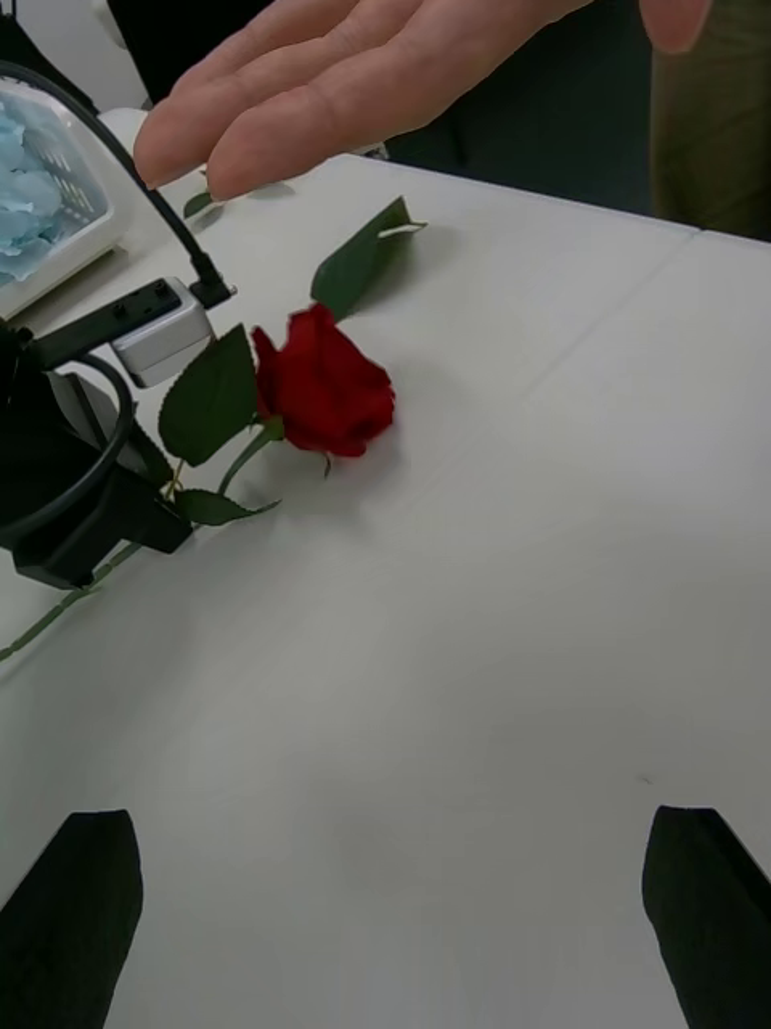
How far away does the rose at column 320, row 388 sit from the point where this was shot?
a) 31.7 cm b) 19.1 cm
a

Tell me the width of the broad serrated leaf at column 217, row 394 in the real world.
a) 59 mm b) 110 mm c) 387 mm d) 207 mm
a

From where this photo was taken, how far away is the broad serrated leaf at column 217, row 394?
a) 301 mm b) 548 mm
a

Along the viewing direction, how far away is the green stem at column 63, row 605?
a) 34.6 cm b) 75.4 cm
a

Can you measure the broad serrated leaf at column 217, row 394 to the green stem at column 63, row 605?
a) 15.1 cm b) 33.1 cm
a

